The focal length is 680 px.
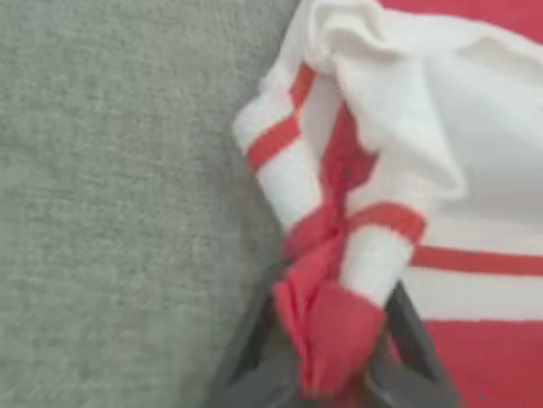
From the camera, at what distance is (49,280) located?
92 mm

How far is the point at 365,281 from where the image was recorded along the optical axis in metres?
0.086

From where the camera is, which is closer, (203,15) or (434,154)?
(434,154)

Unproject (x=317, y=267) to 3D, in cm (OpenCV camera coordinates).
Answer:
(0.6, 0.8, 9.1)

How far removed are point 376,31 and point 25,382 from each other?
73mm

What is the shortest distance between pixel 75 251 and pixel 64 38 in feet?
0.140

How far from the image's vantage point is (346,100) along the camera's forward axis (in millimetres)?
106

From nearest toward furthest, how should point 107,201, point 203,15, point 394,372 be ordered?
point 394,372 → point 107,201 → point 203,15

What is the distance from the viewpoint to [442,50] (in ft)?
0.350

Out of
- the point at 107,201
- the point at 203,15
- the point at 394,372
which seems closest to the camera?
the point at 394,372

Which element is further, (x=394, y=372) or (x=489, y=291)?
(x=489, y=291)

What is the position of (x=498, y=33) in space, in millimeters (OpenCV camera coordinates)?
(38, -28, 112)

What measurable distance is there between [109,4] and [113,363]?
7.1 centimetres

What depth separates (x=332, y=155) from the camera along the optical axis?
0.352 ft

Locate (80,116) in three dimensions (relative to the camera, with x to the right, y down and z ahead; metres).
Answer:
(-0.030, -0.014, 0.110)

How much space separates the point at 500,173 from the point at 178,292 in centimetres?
5.3

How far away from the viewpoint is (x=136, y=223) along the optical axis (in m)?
0.102

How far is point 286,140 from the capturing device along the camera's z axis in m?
0.101

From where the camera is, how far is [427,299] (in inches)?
4.15

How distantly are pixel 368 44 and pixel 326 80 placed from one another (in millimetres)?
11

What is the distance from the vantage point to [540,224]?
11.3 cm

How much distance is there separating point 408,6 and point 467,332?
0.275 feet
